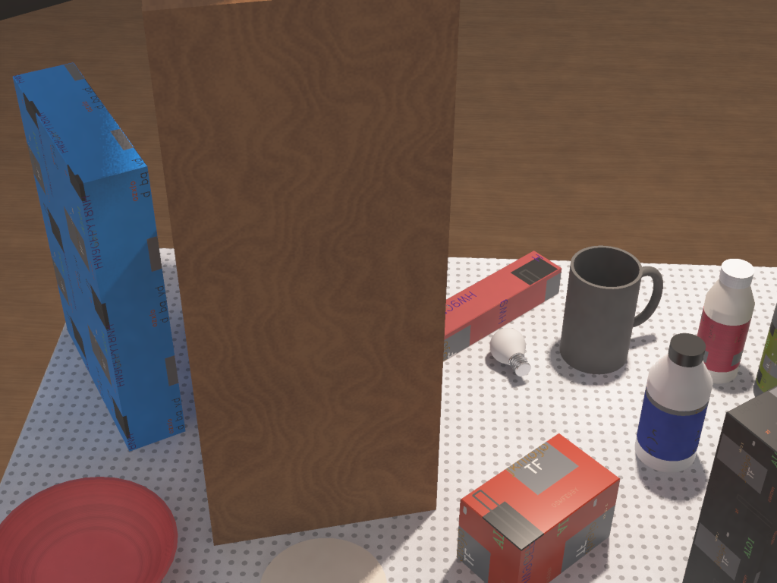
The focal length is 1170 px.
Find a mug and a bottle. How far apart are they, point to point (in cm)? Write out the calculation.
Mug: at (603, 308), depth ≈ 111.2 cm
Bottle: at (674, 406), depth ≈ 101.2 cm
Difference across the image ≈ 9.4 cm
Depth difference = 111.2 − 101.2 = 10.0 cm
Straight-line distance = √(difference across the image² + depth difference²) = √(9.4² + 10.0²) = 13.7 cm
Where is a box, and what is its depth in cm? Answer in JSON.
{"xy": [103, 250], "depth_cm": 94.0}
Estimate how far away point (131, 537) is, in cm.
99.2
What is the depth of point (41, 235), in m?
2.40
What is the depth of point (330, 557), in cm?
98.0
